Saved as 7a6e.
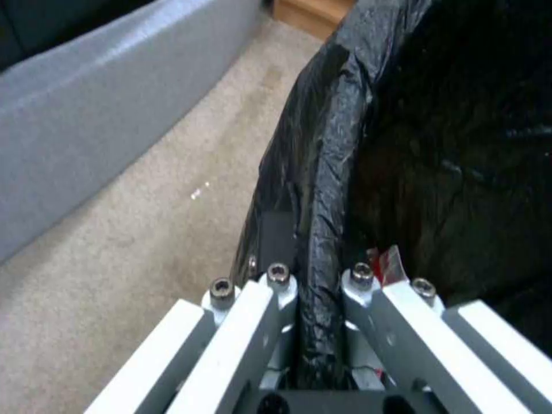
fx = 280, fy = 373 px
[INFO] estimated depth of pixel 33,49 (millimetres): 346
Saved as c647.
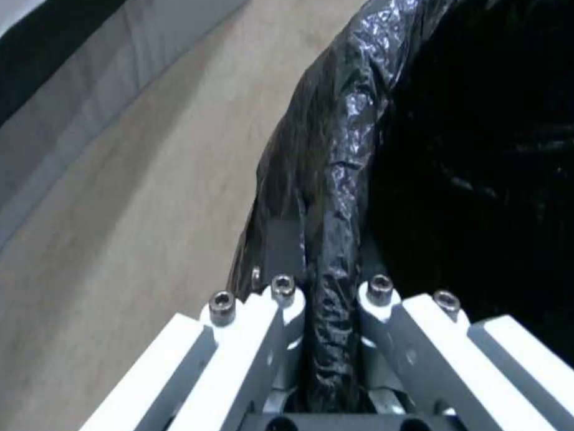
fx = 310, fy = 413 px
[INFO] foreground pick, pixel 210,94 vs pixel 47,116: pixel 47,116
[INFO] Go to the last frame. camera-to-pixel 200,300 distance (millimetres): 476
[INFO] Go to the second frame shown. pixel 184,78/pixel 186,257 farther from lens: pixel 184,78
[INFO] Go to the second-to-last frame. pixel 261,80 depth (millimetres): 719
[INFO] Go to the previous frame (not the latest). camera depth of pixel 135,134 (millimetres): 504
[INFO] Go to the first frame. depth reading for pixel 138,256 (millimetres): 447
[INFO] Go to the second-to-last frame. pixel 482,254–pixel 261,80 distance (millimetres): 599
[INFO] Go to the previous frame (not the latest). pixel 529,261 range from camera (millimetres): 202
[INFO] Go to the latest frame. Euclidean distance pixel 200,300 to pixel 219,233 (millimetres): 98
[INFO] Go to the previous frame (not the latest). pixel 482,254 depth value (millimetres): 226
